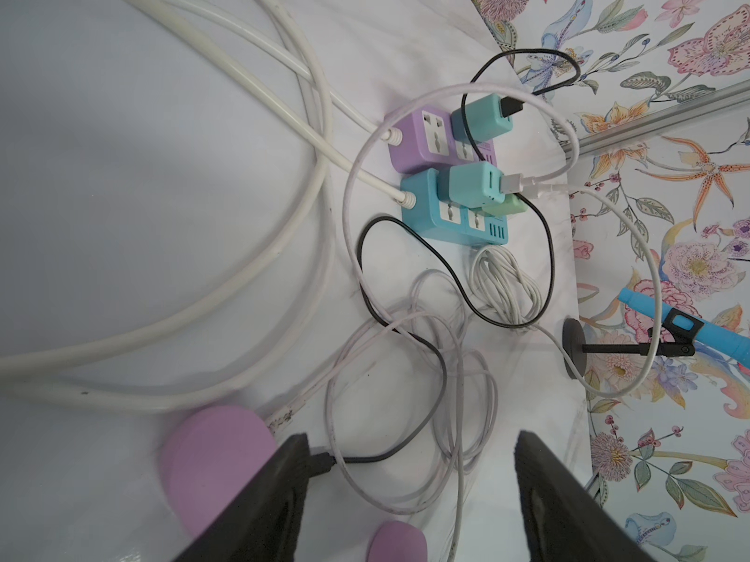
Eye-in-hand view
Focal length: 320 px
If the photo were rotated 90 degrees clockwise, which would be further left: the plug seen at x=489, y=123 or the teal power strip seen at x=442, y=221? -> the teal power strip
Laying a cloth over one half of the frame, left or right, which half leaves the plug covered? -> right
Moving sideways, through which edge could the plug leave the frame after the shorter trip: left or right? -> right
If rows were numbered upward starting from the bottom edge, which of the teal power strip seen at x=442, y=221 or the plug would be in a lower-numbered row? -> the teal power strip
